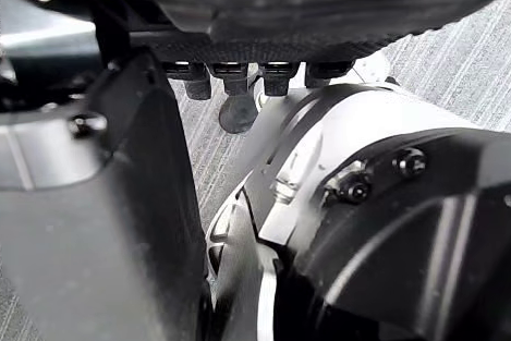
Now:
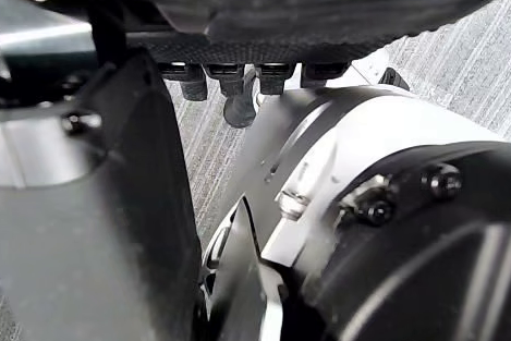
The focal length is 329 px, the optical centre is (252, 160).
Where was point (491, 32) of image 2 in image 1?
[477, 49]
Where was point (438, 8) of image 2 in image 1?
on the gripper
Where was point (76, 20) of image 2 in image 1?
moved
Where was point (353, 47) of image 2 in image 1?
on the gripper
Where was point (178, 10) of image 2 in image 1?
on the gripper
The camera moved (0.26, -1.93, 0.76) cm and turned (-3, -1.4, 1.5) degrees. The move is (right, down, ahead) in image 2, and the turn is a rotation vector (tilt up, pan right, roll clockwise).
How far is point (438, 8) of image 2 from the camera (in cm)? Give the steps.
In image 1: it moves with the camera, so can't triangulate
Estimated depth ≈ 5.1 cm
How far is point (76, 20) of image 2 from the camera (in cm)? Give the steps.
In image 1: it moved, so can't triangulate
Estimated depth ≈ 5.0 cm
